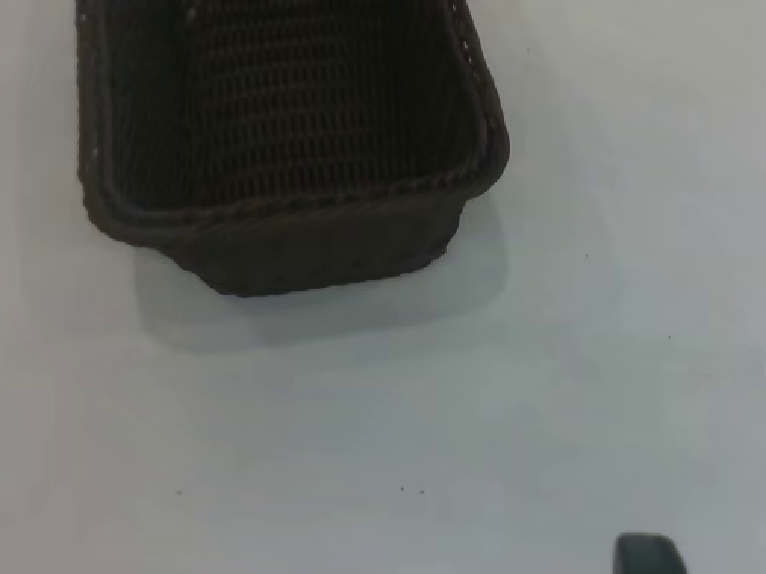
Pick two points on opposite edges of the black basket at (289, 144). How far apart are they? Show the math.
Actual size ~ 19.4 cm
Opposite edges: (79, 148), (509, 148)
Size in the image = 509 - 79 = 430 px
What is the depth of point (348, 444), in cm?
46.7
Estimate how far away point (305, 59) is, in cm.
58.3
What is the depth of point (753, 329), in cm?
51.6
